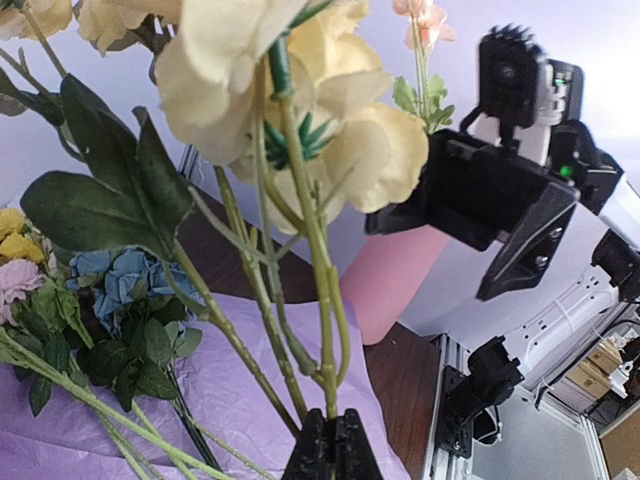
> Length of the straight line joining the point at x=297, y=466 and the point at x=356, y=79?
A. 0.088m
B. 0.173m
A.
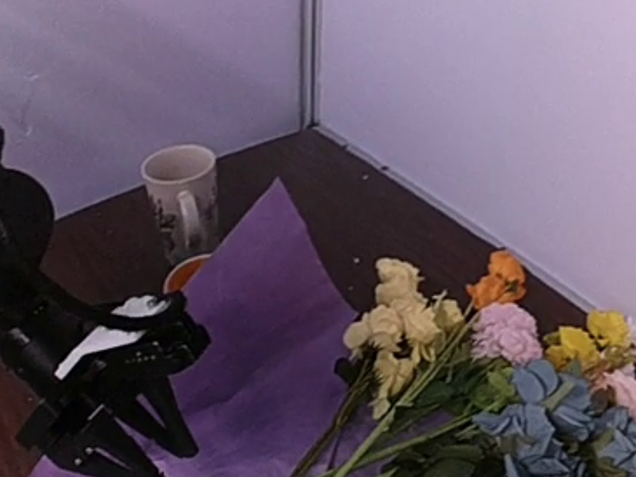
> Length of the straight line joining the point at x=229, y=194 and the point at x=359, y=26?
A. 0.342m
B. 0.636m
A.
